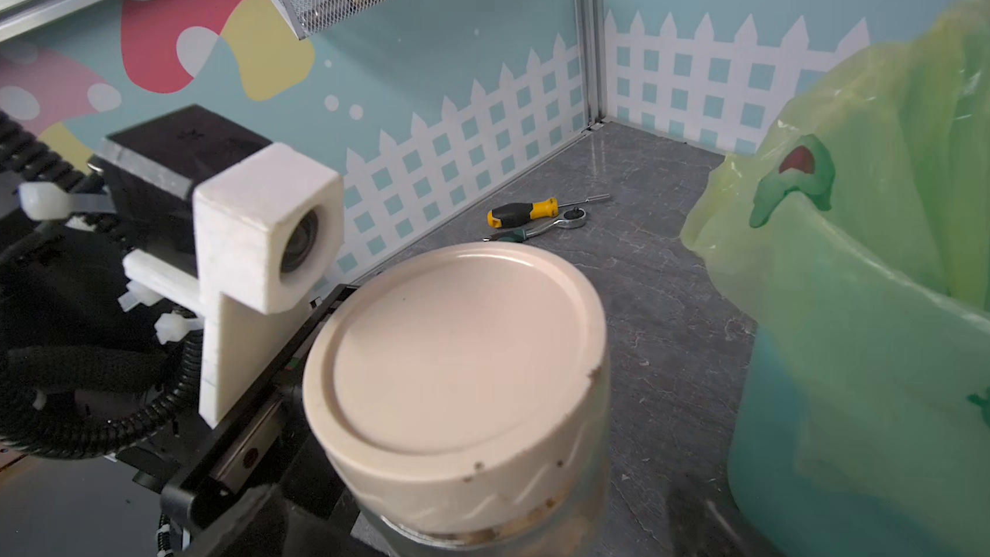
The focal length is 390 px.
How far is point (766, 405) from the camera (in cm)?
21.5
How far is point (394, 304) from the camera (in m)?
0.119
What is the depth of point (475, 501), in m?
0.082
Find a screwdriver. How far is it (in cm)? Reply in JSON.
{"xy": [517, 213], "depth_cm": 59.9}
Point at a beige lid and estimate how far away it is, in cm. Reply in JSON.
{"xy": [458, 361], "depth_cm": 10.1}
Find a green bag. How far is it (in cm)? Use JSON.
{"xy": [916, 197], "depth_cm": 16.7}
